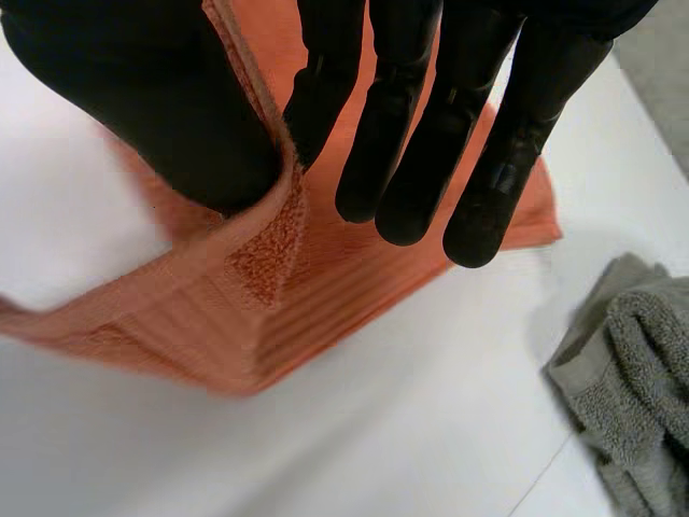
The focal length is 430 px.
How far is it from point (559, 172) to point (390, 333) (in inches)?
10.21

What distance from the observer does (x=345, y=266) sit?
24.3 cm

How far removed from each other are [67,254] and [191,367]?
7.0 cm

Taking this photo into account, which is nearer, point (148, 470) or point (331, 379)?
point (148, 470)

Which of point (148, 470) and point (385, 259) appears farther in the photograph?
point (385, 259)

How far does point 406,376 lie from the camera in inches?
9.46

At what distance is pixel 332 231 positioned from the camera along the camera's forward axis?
0.246 metres

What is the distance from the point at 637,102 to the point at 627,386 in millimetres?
459

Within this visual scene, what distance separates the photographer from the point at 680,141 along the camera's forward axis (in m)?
0.555

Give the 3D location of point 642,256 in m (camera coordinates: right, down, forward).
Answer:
(0.303, 0.002, 0.422)

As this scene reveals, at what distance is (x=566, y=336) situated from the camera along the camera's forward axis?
0.315m

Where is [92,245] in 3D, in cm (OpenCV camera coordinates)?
(-10.7, -0.4, 18.1)

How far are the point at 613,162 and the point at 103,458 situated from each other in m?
0.523

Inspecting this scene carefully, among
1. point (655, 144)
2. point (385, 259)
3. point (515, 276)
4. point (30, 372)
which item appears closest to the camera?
point (30, 372)

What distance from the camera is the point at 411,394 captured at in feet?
0.781

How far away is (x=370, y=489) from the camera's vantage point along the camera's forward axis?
0.686 ft

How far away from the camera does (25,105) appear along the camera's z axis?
0.186 m

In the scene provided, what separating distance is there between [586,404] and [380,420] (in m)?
0.142

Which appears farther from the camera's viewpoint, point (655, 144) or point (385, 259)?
point (655, 144)

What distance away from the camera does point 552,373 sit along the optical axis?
0.924ft

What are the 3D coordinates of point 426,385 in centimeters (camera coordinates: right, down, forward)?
(5.0, 7.5, 24.5)

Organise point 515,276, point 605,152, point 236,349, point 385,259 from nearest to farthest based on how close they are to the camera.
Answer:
point 236,349 < point 385,259 < point 515,276 < point 605,152

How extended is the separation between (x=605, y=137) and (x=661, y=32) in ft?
0.638
